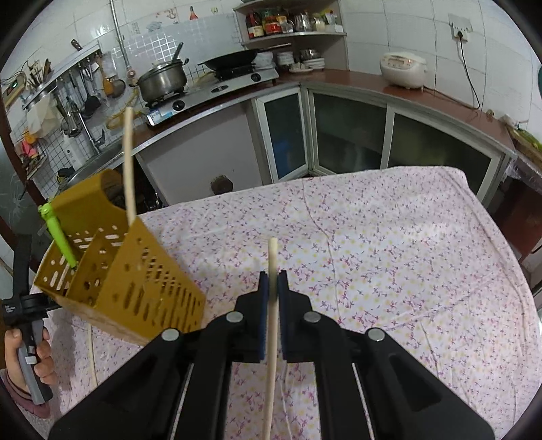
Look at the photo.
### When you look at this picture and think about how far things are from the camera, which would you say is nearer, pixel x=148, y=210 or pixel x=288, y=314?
pixel x=288, y=314

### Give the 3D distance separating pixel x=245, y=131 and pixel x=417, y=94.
91.5 cm

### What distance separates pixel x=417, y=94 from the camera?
66.0 cm

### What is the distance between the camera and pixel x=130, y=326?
10.1 cm

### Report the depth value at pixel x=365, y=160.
101.7 cm

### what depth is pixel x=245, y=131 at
103.5 cm

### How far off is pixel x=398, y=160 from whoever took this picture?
81.5 cm

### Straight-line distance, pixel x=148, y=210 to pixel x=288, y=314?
142.6 cm

